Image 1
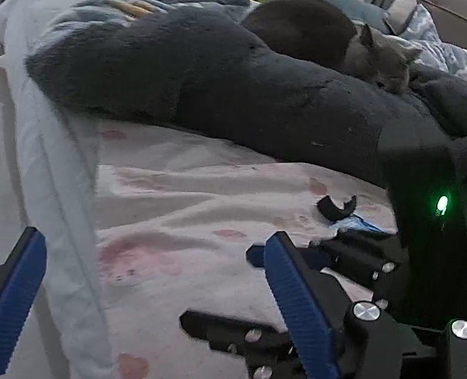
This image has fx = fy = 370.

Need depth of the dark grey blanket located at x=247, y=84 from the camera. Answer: 16.9 inches
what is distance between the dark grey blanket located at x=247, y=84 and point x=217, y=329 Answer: 12.6 inches
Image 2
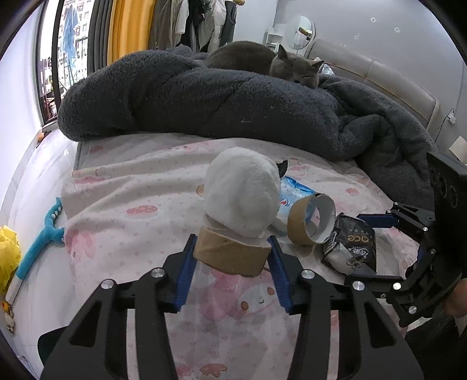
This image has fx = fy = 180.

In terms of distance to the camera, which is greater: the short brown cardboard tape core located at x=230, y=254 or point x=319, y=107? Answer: point x=319, y=107
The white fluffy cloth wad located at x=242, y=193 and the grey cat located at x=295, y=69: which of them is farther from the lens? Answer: the grey cat
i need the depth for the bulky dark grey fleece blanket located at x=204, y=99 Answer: 9.7 inches
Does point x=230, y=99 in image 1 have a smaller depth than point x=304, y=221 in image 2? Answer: nope
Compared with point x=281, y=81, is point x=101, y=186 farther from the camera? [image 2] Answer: nope
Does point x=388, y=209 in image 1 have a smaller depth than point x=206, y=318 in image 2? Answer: nope
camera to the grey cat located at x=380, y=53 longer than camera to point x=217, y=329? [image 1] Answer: yep
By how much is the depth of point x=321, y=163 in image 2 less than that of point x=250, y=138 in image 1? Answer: 6.8 inches
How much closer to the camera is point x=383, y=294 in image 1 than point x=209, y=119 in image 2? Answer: 3.4 inches
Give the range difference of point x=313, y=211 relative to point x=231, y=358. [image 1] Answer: 6.5 inches
